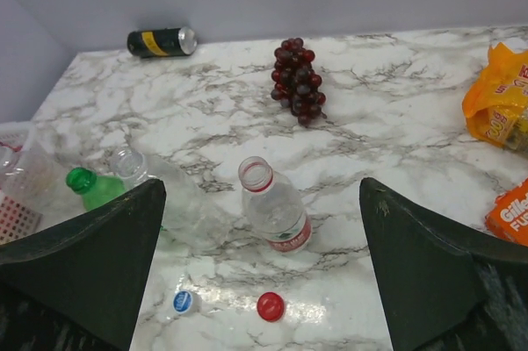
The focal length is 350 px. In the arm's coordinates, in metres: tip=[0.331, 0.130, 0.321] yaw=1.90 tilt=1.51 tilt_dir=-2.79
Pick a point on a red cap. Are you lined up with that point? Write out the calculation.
Red cap: pixel (271, 303)
Going straight down, the gripper lands at: (342, 314)
Offset right in the picture ≈ -0.080 m
Offset up in the picture ≈ 0.016 m
Picture right, in the arm's axes = (cos(yaw), sin(yaw)) = (cos(1.90), sin(1.90)) = (-0.323, 0.946)
Picture up, in the arm's axes = (-sin(yaw), cos(yaw)) = (-0.946, -0.323)
Move = offset right * picture right + offset up * picture up = -0.080 * (-0.323, 0.946) + 0.016 * (-0.946, -0.323) = (0.011, -0.081) m
Target = tip + move = (0.331, 0.130) + (0.011, -0.081) = (0.342, 0.049) m
Distance to move = sqrt(0.011^2 + (-0.081)^2) = 0.082 m
Lined up (within 0.02 m)? 0.082 >= 0.02, so no
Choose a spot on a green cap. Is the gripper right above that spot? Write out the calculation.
Green cap: pixel (80, 180)
Going straight down, the gripper lands at: (342, 314)
Offset right in the picture ≈ -0.270 m
Offset up in the picture ≈ 0.130 m
Picture right, in the arm's axes = (cos(yaw), sin(yaw)) = (cos(1.90), sin(1.90)) = (-0.323, 0.946)
Picture up, in the arm's axes = (-sin(yaw), cos(yaw)) = (-0.946, -0.323)
Move = offset right * picture right + offset up * picture up = -0.270 * (-0.323, 0.946) + 0.130 * (-0.946, -0.323) = (-0.036, -0.297) m
Target = tip + move = (0.331, 0.130) + (-0.036, -0.297) = (0.295, -0.167) m
Distance to move = sqrt((-0.036)^2 + (-0.297)^2) = 0.299 m
Lined up (within 0.02 m)? 0.299 >= 0.02, so no
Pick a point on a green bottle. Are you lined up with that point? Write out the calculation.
Green bottle: pixel (95, 189)
Going straight down, the gripper lands at: (342, 314)
Offset right in the picture ≈ -0.262 m
Offset up in the picture ≈ 0.127 m
Picture right, in the arm's axes = (cos(yaw), sin(yaw)) = (cos(1.90), sin(1.90)) = (-0.323, 0.946)
Picture up, in the arm's axes = (-sin(yaw), cos(yaw)) = (-0.946, -0.323)
Move = offset right * picture right + offset up * picture up = -0.262 * (-0.323, 0.946) + 0.127 * (-0.946, -0.323) = (-0.036, -0.289) m
Target = tip + move = (0.331, 0.130) + (-0.036, -0.289) = (0.295, -0.159) m
Distance to move = sqrt((-0.036)^2 + (-0.289)^2) = 0.291 m
Lined up (within 0.02 m)? 0.291 >= 0.02, so no
